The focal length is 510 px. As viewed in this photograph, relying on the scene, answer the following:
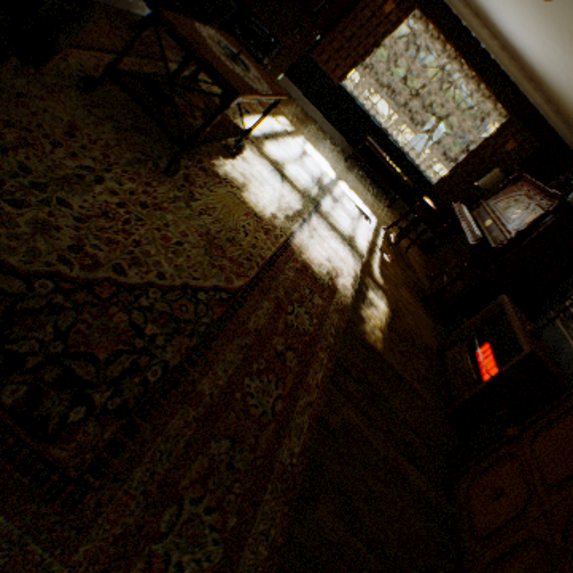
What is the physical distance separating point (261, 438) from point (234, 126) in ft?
9.14

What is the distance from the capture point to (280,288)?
11.3 ft

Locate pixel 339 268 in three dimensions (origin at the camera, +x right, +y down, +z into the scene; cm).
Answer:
(50, -18, 456)

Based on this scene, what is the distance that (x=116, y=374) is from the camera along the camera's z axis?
2016 mm

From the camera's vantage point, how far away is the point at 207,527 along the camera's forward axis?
6.18 feet

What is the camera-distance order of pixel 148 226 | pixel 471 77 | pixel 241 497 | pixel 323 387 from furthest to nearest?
pixel 471 77 → pixel 323 387 → pixel 148 226 → pixel 241 497

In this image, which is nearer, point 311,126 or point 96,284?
point 96,284

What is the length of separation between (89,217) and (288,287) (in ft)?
4.68

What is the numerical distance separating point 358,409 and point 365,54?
7007mm

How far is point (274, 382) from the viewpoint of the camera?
8.81 feet

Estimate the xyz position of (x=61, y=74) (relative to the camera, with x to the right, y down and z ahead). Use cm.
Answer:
(-134, -131, 322)

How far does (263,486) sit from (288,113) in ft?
21.3

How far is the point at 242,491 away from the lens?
6.81 feet

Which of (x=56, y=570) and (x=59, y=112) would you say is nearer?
(x=56, y=570)

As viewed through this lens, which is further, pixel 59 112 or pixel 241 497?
pixel 59 112

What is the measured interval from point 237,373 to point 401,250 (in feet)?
16.4

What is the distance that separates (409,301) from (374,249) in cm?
81

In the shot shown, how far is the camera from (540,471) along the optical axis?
2741 mm

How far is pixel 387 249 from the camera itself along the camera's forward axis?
6.52 meters

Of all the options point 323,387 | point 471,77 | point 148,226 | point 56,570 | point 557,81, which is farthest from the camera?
point 471,77

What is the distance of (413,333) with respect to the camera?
195 inches

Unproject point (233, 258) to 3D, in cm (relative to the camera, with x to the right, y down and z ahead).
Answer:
(-31, -19, 323)

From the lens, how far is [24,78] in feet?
9.48
